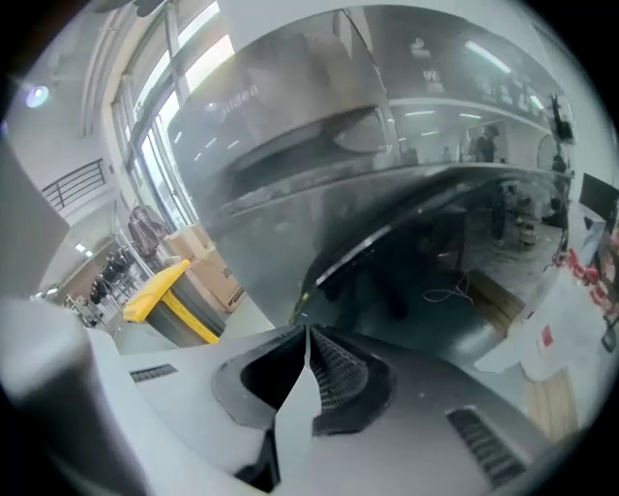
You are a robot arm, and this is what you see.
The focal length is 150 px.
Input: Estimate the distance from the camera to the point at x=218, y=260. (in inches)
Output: 37.1
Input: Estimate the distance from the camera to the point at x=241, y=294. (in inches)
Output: 43.5
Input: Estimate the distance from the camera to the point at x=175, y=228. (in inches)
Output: 81.5
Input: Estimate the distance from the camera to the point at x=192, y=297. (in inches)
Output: 27.4
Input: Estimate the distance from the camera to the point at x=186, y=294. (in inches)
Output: 25.8
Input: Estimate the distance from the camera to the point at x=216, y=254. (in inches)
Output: 36.6
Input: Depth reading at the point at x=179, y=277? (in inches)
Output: 24.7
